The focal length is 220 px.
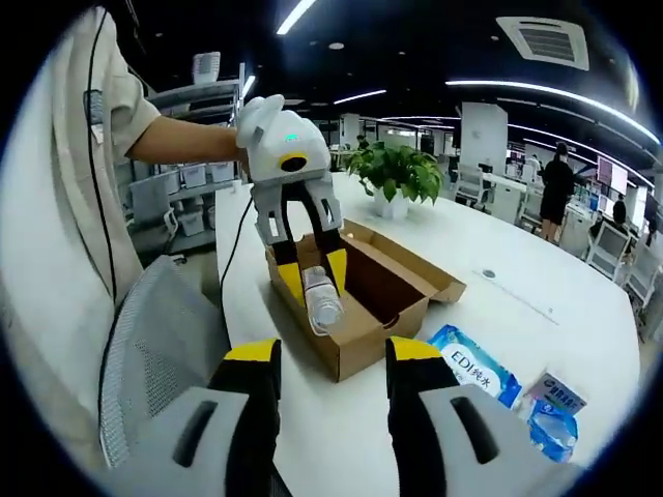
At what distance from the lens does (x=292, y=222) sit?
80.6cm

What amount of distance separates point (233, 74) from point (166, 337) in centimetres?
467.4

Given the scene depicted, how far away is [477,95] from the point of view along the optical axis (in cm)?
346.7

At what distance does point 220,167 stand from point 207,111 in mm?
1510

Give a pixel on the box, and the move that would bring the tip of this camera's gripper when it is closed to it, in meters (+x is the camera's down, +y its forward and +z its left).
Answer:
(357, 312), offset (0.068, 0.257, -0.036)

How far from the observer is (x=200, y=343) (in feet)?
0.88

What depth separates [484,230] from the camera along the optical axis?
0.73m

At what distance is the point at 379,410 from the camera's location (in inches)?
8.46

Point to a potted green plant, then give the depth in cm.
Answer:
(395, 176), 70.8 cm

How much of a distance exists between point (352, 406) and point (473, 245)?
0.62 m

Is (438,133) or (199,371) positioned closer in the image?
(199,371)

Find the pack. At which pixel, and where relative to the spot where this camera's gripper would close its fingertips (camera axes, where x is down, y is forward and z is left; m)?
[474, 376], offset (0.119, 0.076, -0.178)

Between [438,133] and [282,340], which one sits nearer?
[282,340]

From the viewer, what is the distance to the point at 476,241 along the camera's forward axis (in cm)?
63.8

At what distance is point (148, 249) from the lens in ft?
4.69

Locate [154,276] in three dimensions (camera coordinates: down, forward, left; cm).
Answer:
(4.6, 23.3, 25.3)

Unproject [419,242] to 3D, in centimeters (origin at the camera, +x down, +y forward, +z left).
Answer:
(-0.6, 64.1, -26.9)

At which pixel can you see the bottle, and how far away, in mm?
(323,296), 173 mm

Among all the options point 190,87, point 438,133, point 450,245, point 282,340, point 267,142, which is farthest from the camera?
point 438,133

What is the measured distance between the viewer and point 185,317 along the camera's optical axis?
268 mm

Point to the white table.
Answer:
[579, 300]

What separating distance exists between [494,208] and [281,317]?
3.23 meters

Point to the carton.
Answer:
(554,399)
